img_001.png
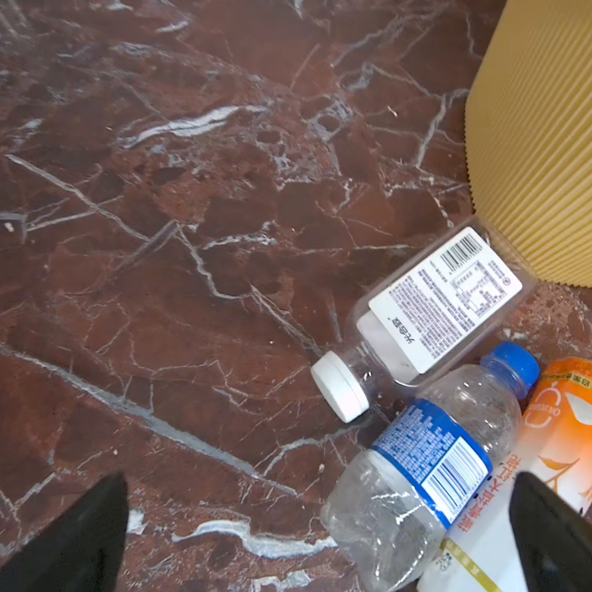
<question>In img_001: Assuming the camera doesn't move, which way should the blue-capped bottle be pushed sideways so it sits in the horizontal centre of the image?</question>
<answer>Left.</answer>
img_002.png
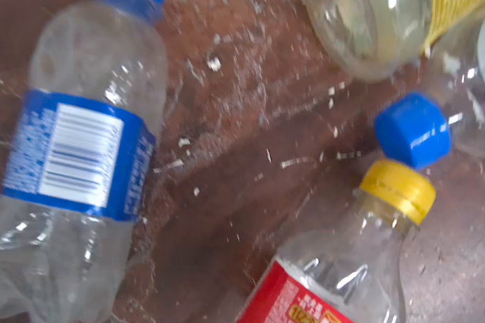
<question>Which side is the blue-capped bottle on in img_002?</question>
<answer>Left.</answer>
